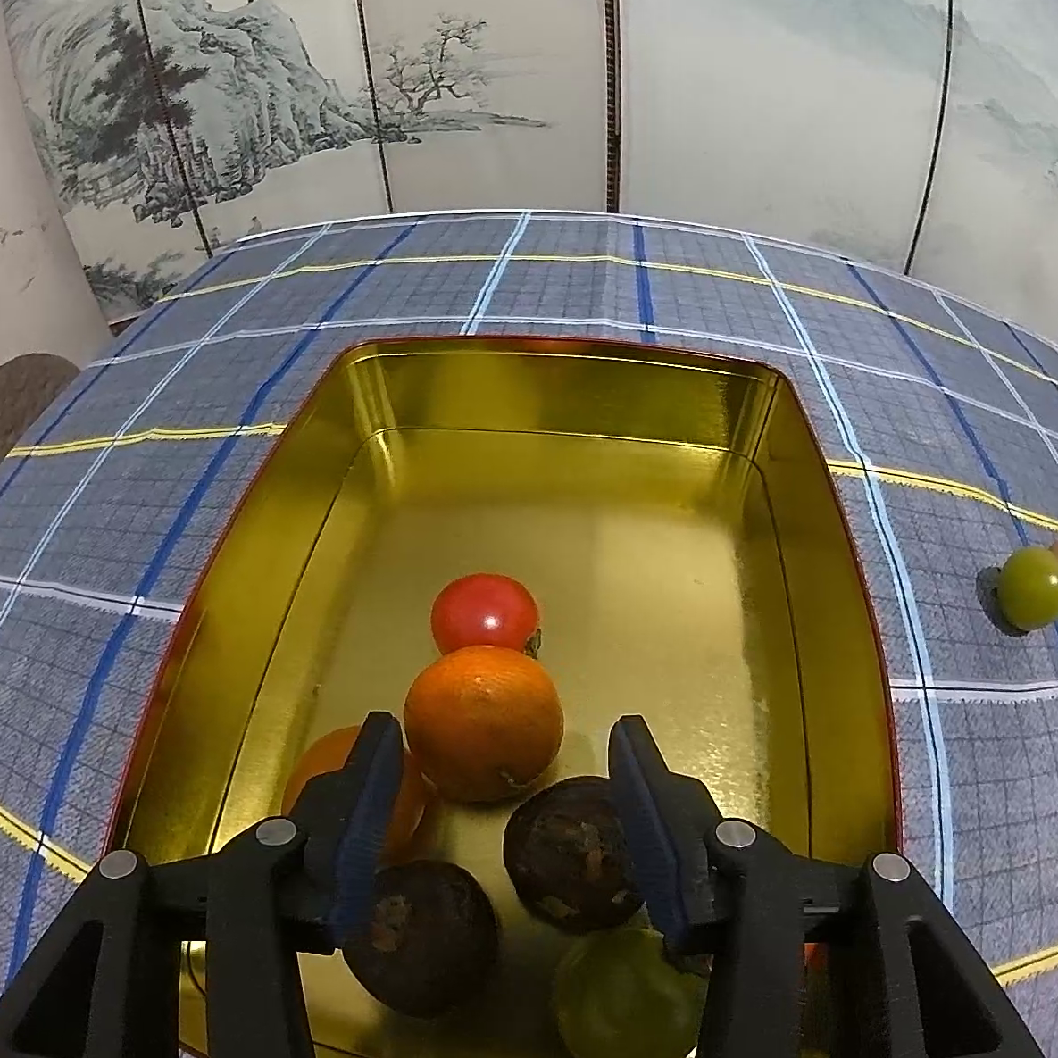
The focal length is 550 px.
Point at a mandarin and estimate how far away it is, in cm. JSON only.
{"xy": [482, 711], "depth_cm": 12.3}
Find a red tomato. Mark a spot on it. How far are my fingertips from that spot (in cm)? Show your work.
Where the fingertips would meet: pixel (499, 724), depth: about 13.1 cm
Red tomato: pixel (478, 610), depth: about 15.1 cm
Ahead = object depth - fingertip depth = 15.1 - 13.1 = 2.0 cm
Right of the fingertips: about -0.6 cm
Down from the fingertips: about -2.7 cm
Straight-line distance = sqrt(ahead^2 + right^2 + down^2) = sqrt(2.0^2 + (-0.6)^2 + (-2.7)^2) = 3.4 cm
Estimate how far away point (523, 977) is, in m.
0.116
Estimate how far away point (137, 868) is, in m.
0.061
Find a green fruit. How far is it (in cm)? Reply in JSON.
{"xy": [626, 1012], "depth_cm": 8.5}
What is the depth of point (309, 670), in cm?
17.3
